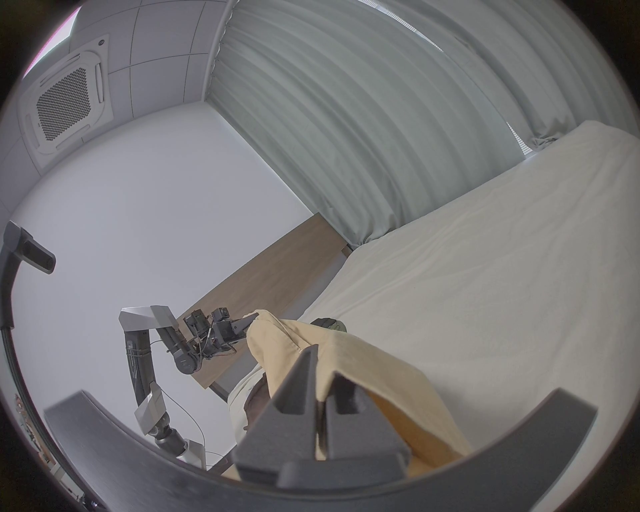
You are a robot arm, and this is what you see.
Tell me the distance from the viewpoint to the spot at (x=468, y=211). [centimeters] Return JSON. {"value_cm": 61.0}
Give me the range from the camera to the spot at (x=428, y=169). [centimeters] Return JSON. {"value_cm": 85.7}
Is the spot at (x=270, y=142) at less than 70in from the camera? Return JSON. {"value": true}
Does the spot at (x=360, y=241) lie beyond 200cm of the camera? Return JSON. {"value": false}
